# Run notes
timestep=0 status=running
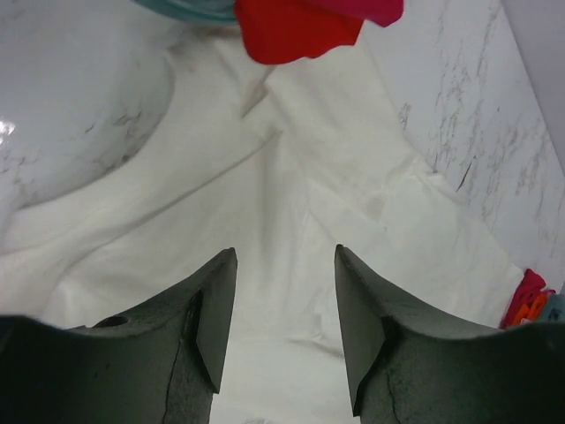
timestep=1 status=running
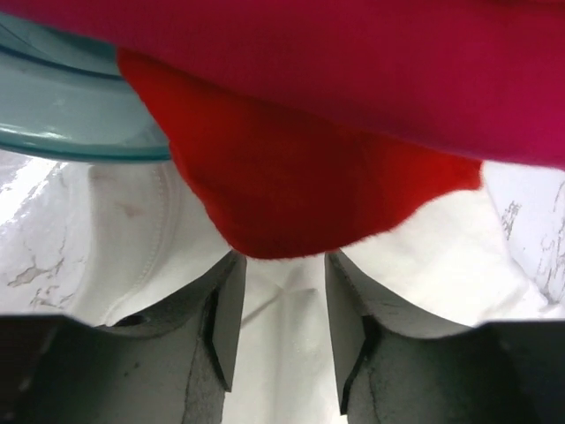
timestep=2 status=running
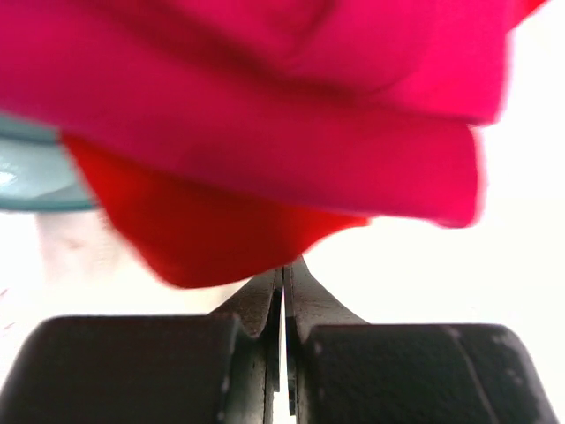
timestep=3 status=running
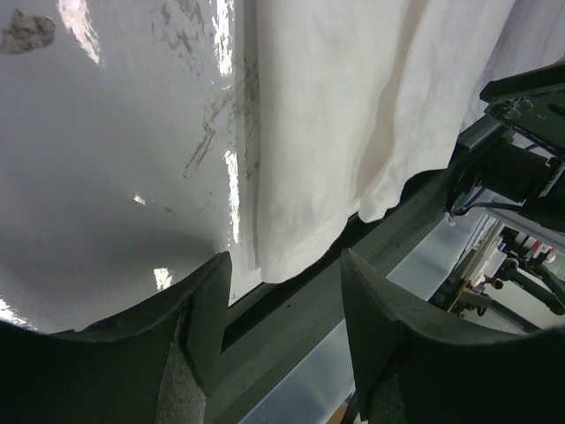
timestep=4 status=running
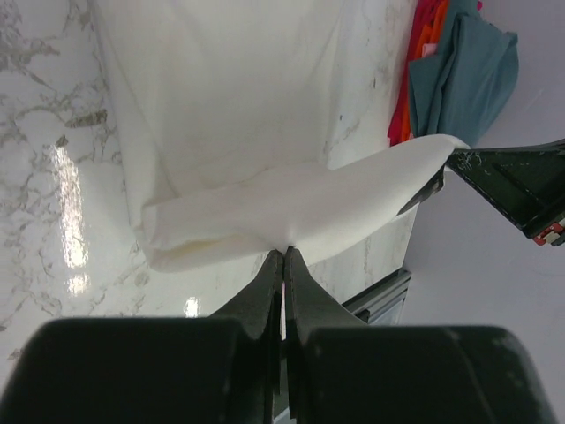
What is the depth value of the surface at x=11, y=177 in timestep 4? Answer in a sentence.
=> It's roughly 0.202 meters from the lens.
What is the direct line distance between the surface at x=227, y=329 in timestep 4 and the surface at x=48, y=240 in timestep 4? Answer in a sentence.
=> My estimate is 0.246 meters.
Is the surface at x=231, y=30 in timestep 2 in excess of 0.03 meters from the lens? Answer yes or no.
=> yes
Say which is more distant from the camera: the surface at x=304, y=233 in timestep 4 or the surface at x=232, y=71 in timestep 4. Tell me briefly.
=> The surface at x=232, y=71 in timestep 4, by depth.
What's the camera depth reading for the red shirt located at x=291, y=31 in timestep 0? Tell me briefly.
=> Estimated at 0.179 meters.
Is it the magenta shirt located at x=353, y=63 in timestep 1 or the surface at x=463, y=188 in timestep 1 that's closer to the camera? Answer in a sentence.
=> That would be the magenta shirt located at x=353, y=63 in timestep 1.
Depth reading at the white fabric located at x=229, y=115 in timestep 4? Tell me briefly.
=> Roughly 0.303 meters from the viewpoint.
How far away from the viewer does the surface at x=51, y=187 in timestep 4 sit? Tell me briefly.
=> About 0.219 meters.
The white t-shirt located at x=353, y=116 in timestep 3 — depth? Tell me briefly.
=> Looks like 0.165 meters.
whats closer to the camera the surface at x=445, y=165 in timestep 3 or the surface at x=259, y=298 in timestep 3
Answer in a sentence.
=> Pretty sure it's the surface at x=259, y=298 in timestep 3.
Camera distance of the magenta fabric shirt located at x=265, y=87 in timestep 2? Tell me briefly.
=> Roughly 0.066 meters from the viewpoint.
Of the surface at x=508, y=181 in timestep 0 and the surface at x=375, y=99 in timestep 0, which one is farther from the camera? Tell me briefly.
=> Probably the surface at x=508, y=181 in timestep 0.
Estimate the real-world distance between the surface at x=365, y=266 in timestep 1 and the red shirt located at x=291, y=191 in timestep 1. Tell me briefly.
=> Close to 0.147 meters.
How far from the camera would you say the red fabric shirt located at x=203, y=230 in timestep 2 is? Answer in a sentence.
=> It's about 0.080 meters away.
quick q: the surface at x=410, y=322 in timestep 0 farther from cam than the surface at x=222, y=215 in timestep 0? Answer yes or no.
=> no
